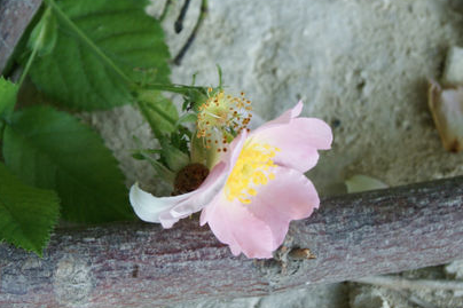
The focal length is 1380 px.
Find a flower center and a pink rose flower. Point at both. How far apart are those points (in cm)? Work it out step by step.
Flower center: at (250, 172), depth ≈ 27.8 cm
Pink rose flower: at (250, 186), depth ≈ 27.8 cm
Difference across the image ≈ 0.3 cm
Depth difference = 27.8 - 27.8 = 0.0 cm
Distance = √(difference across the image² + depth difference²) = √(0.3² + 0.0²) = 0.3 cm
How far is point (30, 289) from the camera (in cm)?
27.9
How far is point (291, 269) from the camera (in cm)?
28.7
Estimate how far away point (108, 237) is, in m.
0.284
